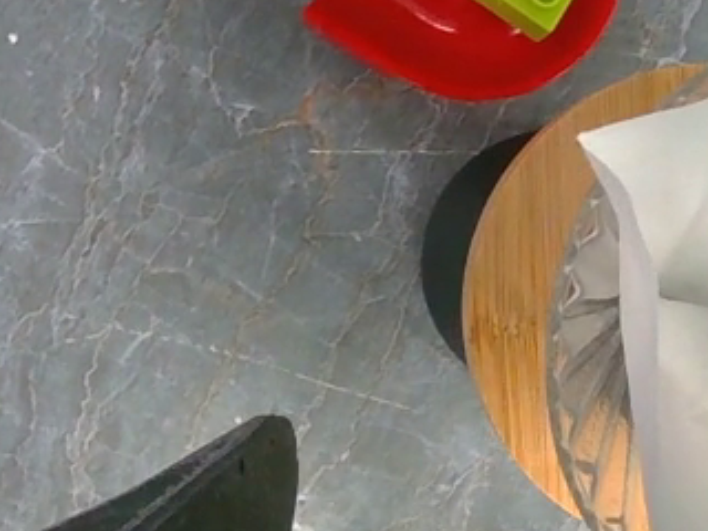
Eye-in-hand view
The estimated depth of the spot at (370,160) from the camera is 12.7 in.
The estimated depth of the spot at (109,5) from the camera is 12.5 in.
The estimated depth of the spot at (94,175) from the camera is 12.6 in.
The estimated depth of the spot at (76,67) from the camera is 12.6 in.
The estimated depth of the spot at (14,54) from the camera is 12.5 in.
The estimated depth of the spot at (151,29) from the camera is 12.5 in.
